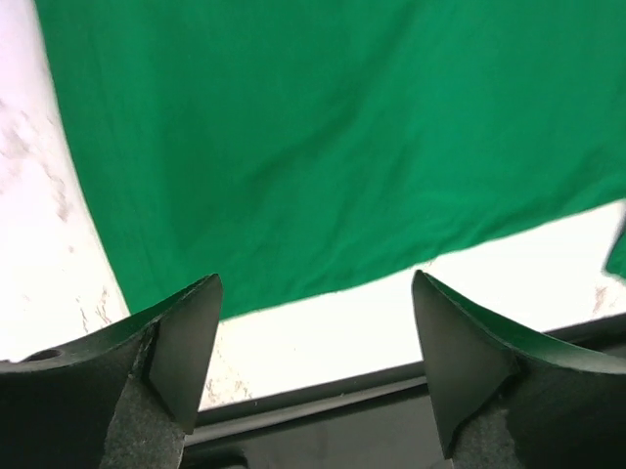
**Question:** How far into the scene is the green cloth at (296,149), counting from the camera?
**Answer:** The green cloth at (296,149) appears at a camera distance of 0.219 metres.

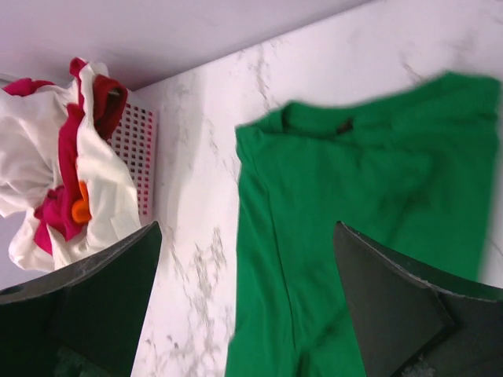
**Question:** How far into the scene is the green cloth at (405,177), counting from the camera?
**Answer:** The green cloth appears at a camera distance of 0.232 metres.

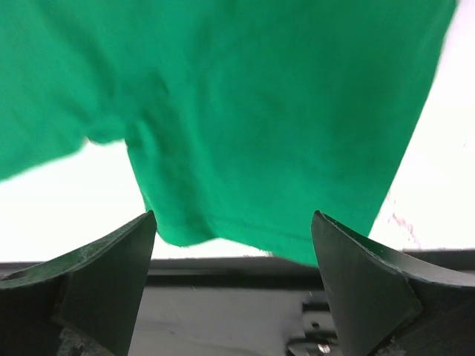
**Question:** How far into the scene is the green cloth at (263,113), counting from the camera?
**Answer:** The green cloth appears at a camera distance of 0.164 metres.

